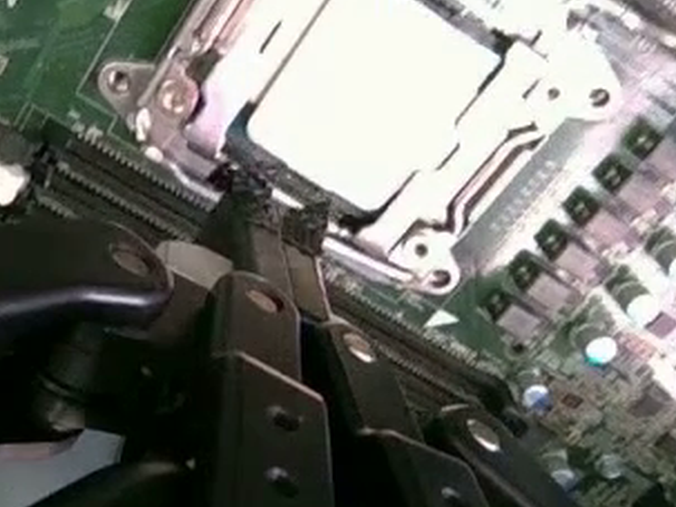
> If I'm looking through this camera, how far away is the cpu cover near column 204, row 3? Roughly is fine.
19 centimetres
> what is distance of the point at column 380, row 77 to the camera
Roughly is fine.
20 centimetres
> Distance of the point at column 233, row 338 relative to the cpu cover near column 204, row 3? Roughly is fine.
11 centimetres
